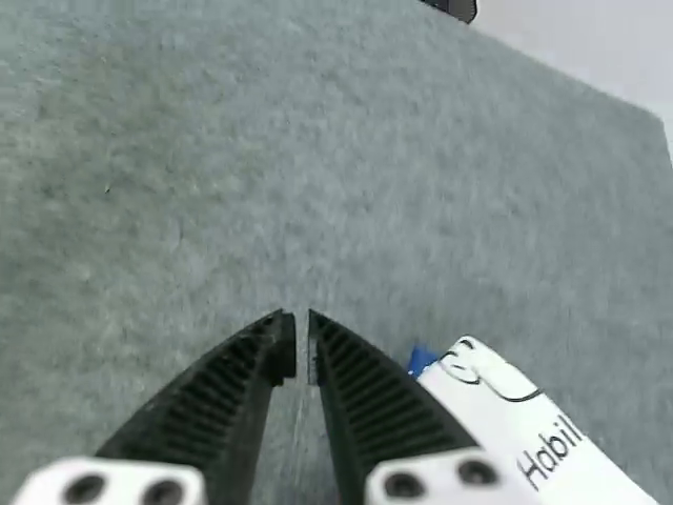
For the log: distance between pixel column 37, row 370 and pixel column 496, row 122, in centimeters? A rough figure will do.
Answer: Around 40 cm.
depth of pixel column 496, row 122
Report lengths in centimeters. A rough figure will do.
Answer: Around 43 cm.
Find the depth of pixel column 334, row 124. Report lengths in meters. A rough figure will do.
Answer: Around 0.38 m.
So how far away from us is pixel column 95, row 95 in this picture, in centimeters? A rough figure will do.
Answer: Around 32 cm.
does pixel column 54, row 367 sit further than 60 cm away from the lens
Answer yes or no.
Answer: No.
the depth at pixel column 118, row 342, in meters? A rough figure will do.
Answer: Around 0.27 m.
